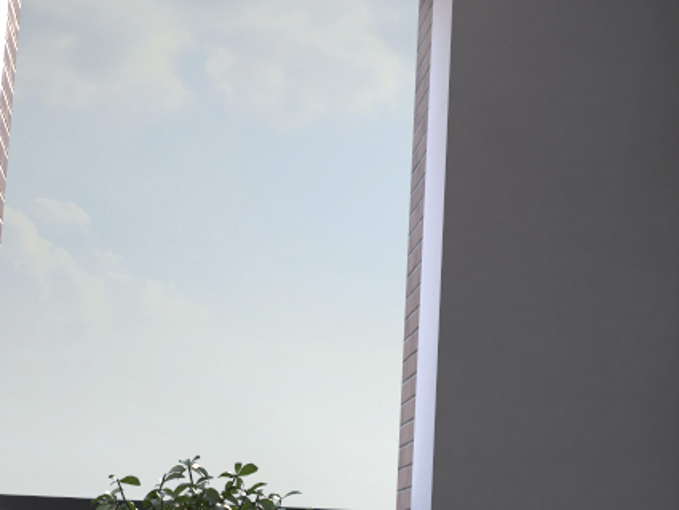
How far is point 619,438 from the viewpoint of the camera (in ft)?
13.5

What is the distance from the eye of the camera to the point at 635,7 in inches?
174

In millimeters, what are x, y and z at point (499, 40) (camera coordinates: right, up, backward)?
(487, 646, -4343)

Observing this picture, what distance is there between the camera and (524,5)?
438 cm

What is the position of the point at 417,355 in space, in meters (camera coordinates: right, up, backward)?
(0.25, -0.32, -4.46)

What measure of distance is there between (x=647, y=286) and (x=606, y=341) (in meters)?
0.22

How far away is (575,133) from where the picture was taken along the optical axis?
4.31 metres

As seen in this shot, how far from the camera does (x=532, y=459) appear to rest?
4.08 meters

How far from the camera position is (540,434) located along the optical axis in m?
4.10

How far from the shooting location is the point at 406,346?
15.4 feet

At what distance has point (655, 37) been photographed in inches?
174

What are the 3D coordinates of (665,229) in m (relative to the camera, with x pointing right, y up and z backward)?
(1.00, 0.08, -4.28)

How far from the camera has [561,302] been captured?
4.19 m
